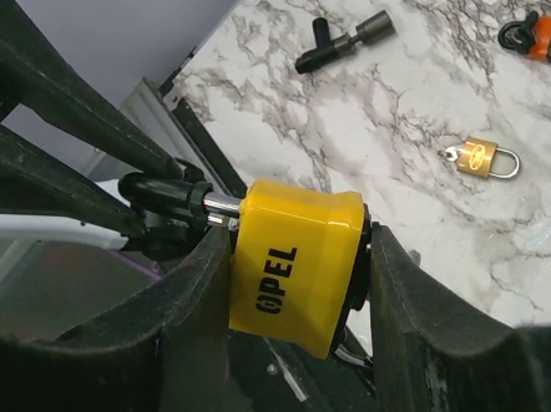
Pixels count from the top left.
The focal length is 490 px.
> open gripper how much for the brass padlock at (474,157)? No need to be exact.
about 4cm
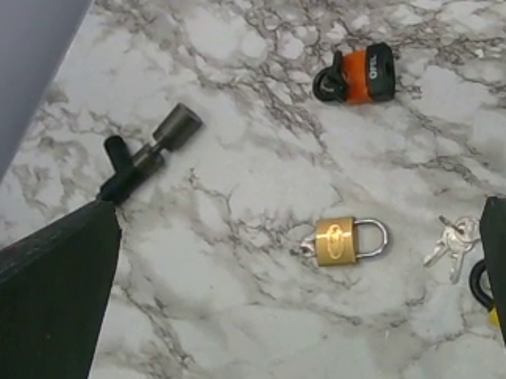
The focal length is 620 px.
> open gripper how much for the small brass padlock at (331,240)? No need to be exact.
about 4cm
